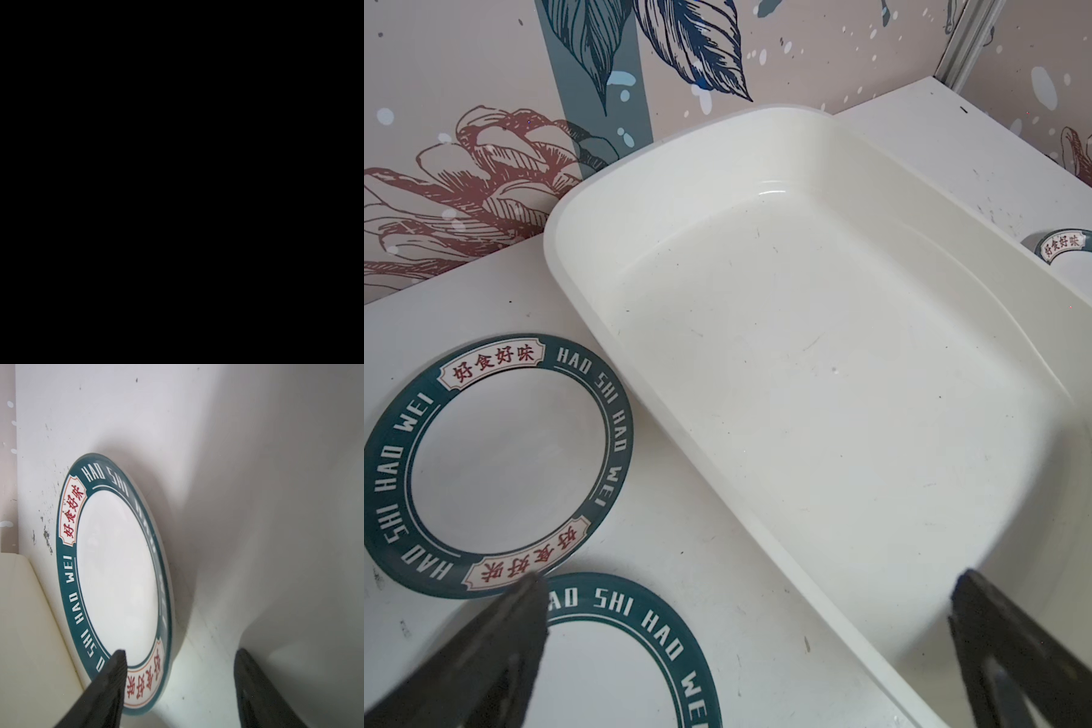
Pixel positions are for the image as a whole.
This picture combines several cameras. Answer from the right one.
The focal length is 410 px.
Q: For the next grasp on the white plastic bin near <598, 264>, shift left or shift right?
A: left
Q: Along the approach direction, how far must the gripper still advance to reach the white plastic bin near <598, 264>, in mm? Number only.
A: 296
